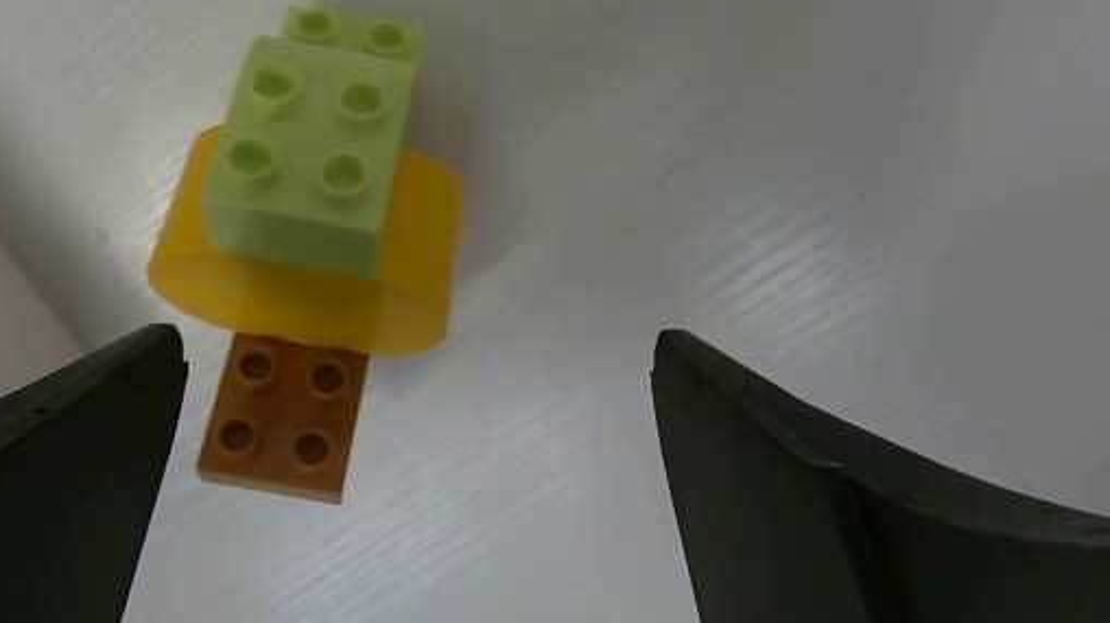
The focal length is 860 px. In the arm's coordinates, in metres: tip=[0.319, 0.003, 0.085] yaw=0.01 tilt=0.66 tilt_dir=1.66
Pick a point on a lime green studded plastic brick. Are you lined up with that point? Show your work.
Lime green studded plastic brick: at (300, 180)
Going straight down, the gripper lands at: (426, 308)
Gap right in the picture ≈ -0.021 m
Gap up in the picture ≈ 0.028 m
Picture right, in the arm's axes = (cos(yaw), sin(yaw)) = (cos(0.01), sin(0.01)) = (1.000, 0.010)
Picture up, in the arm's axes = (-sin(yaw), cos(yaw)) = (-0.010, 1.000)
Move = gap right · picture right + gap up · picture up = -0.021 · (1.000, 0.010) + 0.028 · (-0.010, 1.000) = (-0.021, 0.028) m
New position = tip + move = (0.319, 0.003) + (-0.021, 0.028) = (0.298, 0.031) m
Length of the move = √((-0.021)² + 0.028²) = 0.035 m
Lined up (within 0.02 m)? 0.035 ≥ 0.02, so no
